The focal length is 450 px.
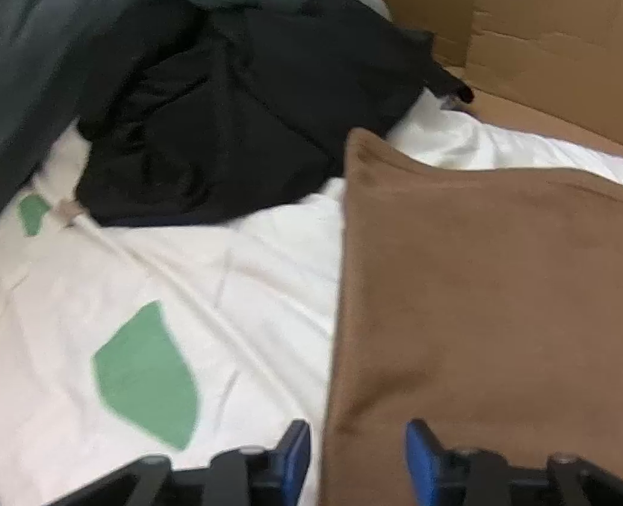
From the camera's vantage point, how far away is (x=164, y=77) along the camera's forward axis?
0.322 metres

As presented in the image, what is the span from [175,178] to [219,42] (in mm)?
127

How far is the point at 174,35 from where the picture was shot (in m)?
0.339

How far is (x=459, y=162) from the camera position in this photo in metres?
0.323

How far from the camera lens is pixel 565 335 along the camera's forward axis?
0.656 ft

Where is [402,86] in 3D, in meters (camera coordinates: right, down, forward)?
(0.067, -0.130, 0.322)

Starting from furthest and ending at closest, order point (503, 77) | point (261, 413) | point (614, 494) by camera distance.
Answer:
point (503, 77) > point (261, 413) > point (614, 494)

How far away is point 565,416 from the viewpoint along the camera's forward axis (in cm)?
16.8

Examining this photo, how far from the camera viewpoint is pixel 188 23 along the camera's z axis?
0.349 meters

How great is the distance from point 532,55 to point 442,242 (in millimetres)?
382

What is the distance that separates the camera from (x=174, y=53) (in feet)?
1.115

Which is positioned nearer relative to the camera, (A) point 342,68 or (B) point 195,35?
(A) point 342,68

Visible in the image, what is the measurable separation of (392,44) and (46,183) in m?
0.301

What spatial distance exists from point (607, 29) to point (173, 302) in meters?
0.526

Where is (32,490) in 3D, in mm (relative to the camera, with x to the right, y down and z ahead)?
(-133, 102, 154)

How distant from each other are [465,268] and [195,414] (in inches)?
6.18

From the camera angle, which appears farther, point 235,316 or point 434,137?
point 434,137

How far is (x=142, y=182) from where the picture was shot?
0.972 ft

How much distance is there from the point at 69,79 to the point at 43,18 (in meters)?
0.063

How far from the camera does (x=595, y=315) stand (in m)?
0.207

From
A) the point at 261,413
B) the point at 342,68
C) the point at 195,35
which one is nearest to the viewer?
the point at 261,413

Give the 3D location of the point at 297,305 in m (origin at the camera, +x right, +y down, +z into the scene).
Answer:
(-0.007, 0.027, 0.230)

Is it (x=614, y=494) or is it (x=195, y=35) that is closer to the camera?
(x=614, y=494)
